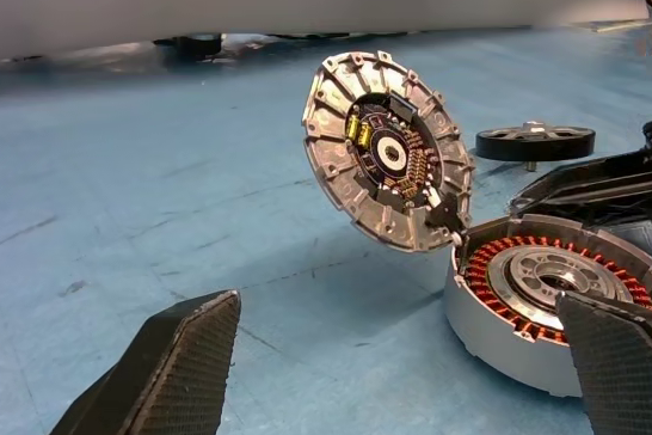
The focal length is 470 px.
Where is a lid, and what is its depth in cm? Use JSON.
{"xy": [387, 153], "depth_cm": 20.3}
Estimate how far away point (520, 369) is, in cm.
17.4
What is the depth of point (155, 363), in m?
0.070
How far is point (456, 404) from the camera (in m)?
0.179
